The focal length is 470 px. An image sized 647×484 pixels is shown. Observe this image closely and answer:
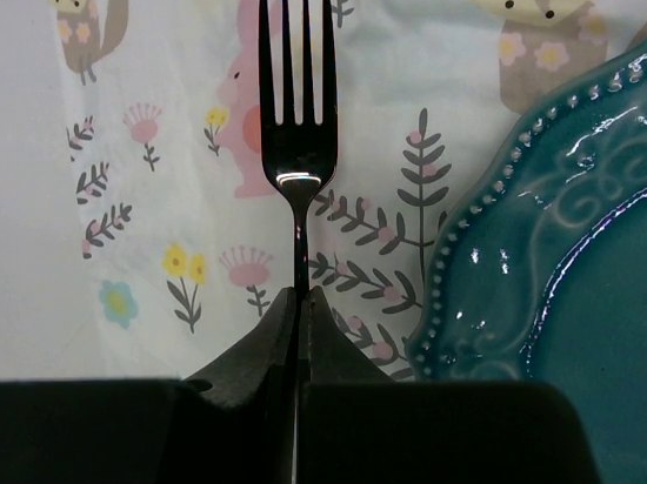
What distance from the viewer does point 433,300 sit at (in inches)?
5.45

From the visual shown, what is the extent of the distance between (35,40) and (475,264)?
0.230 metres

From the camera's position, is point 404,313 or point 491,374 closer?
point 491,374

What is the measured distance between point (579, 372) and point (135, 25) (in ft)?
0.689

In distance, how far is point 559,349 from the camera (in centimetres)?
13.8

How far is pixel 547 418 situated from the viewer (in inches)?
1.26

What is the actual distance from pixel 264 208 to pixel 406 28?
8.1 centimetres

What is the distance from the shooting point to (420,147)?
0.491ft

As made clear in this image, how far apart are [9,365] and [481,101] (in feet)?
1.011

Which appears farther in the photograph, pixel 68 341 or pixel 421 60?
pixel 68 341

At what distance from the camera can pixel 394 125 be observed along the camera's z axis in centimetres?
15.2

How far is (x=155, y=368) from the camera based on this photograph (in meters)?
0.227

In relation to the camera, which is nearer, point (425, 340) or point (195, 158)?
point (425, 340)

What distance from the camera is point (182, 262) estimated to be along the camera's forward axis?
20.6cm

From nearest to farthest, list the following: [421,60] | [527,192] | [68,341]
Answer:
[527,192]
[421,60]
[68,341]

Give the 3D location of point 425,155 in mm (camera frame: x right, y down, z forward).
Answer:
(33, -28, 149)

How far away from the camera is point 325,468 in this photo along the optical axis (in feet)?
0.098

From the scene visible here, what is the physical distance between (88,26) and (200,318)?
0.462 feet

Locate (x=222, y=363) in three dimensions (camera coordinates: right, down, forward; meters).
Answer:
(-0.019, 0.023, 0.089)

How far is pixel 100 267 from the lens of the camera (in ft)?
0.761

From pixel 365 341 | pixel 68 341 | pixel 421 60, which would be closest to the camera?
pixel 421 60

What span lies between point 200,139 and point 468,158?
10.6 centimetres

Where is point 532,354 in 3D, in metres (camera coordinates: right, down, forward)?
(0.063, 0.034, 0.140)
